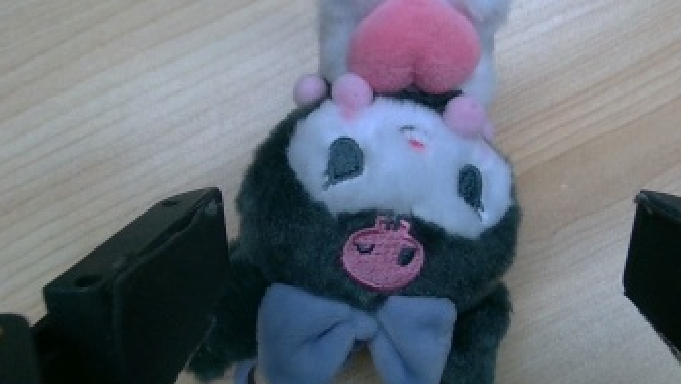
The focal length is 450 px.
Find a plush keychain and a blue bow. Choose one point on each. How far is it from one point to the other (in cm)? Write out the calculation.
Plush keychain: pixel (372, 247), depth ≈ 10.1 cm
Blue bow: pixel (312, 327), depth ≈ 10.3 cm
Difference in the image plane ≈ 2.3 cm
Depth difference = 10.3 − 10.1 = 0.2 cm
Total distance = √(difference in the image plane² + depth difference²) = √(2.3² + 0.2²) = 2.3 cm
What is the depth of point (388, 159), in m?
0.102
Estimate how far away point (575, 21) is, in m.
0.157
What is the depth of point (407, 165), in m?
0.102
